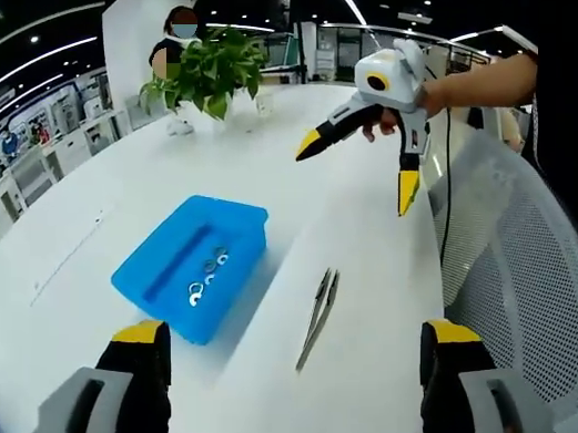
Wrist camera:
The estimated distance from the tweezers seen at (x=320, y=312) to the container seen at (x=173, y=312) is 15.8 centimeters.
Comparing the surface at (x=306, y=24) with the tweezers seen at (x=320, y=312), the object at greater depth is the surface at (x=306, y=24).
The range from the camera to the surface at (x=254, y=60) is 55.6 centimeters.
